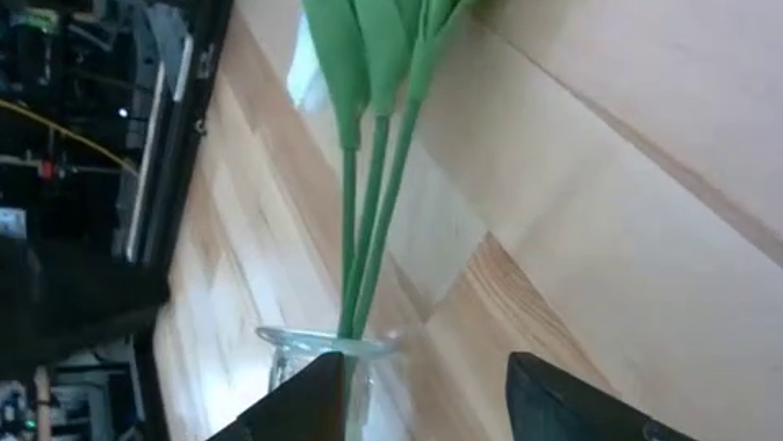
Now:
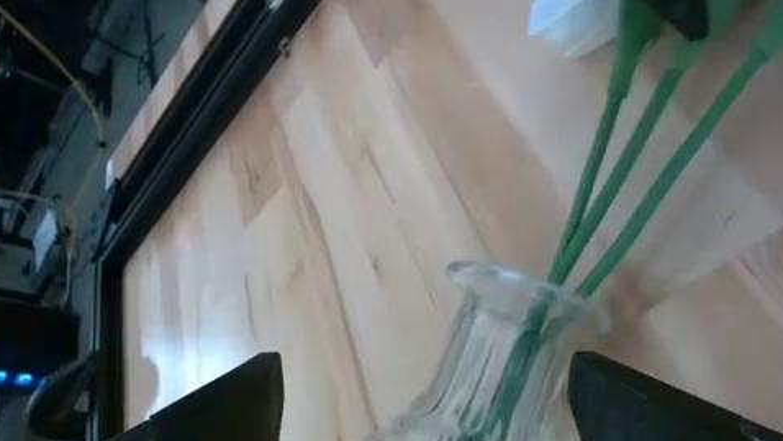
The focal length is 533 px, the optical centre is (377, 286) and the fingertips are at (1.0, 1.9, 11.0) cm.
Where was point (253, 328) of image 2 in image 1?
[227, 376]
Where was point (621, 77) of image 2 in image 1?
[346, 137]
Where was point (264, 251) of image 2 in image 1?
[222, 312]
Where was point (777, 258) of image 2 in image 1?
[487, 261]
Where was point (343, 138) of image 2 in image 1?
[246, 202]
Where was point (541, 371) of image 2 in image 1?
[354, 407]
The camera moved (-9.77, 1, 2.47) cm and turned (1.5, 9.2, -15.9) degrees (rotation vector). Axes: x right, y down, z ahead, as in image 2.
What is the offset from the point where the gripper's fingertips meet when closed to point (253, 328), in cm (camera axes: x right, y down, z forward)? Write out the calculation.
Match in image 1: (227, 376)
Lens distortion: small
Without the rotation = (227, 376) rotated by (-1.5, -9.2, 15.9) degrees = (107, 337)
Disparity in x = 107 − 253 = -146 px
Pixels from centre = 107 − 377 = -270 px
Depth = (focal length × move right − pixels from centre × move ahead) ÷ disparity = (533 × (-9.77) − (-270) × 2.47) ÷ (-146) = (-5207.41 − (-666.9)) ÷ (-146) = -4540.51 ÷ (-146) = 31.1 cm
Right of the camera = (x − centre x) × depth ÷ focal length = (253 − 377) × 31.1 ÷ 533 = -7.2 cm
Down from the camera = (y − centre y) × depth ÷ focal length = (328 − 286) × 31.1 ÷ 533 = 2.5 cm
Offset = (right, down, depth) − fingertips = (-7.2, 2.5, 31.1) − (1.0, 1.9, 11.0) = (-8.2, 0.6, 20.1) cm
Between the fingers? no
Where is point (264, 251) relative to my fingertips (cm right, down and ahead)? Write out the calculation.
Match in image 1: (222, 312)
Lens distortion: small
Without the rotation = (222, 312) rotated by (-1.5, -9.2, 15.9) degrees = (121, 269)
Disparity in x = 121 − 264 = -143 px
Pixels from centre = 121 − 377 = -256 px
Depth = (focal length × move right − pixels from centre × move ahead) ÷ disparity = (533 × (-9.77) − (-256) × 2.47) ÷ (-143) = (-5207.41 − (-632.32)) ÷ (-143) = -4575.09 ÷ (-143) = 32.0 cm
Right of the camera = (x − centre x) × depth ÷ focal length = (264 − 377) × 32.0 ÷ 533 = -6.8 cm
Down from the camera = (y − centre y) × depth ÷ focal length = (251 − 286) × 32.0 ÷ 533 = -2.1 cm
Offset = (right, down, depth) − fingertips = (-6.8, -2.1, 32.0) − (1.0, 1.9, 11.0) = (-7.8, -4.0, 21.0) cm
Between the fingers? no
